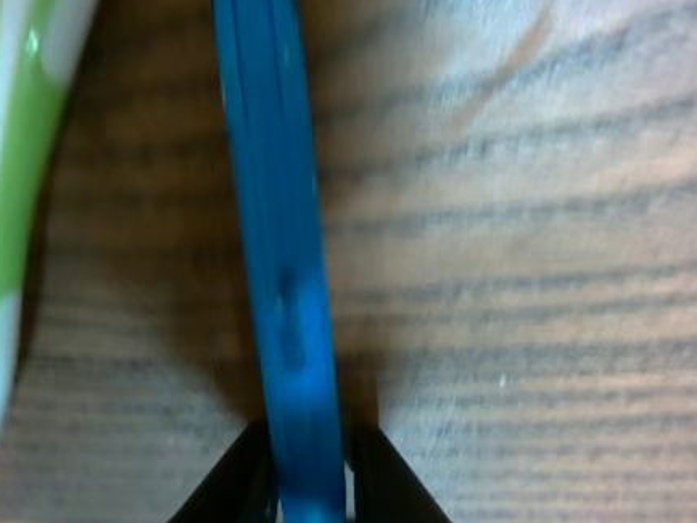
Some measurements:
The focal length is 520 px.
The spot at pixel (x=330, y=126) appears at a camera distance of 75 millimetres.
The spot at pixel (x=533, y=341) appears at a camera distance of 90 millimetres.
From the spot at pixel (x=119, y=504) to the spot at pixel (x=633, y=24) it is 118 millimetres.
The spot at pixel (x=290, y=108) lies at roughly 68 millimetres from the camera.
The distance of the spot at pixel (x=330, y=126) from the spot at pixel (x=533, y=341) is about 50 millimetres.
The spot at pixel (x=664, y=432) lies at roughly 99 millimetres from the camera.
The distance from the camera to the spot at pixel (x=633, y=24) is 72 millimetres.
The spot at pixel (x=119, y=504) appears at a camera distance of 100 millimetres.
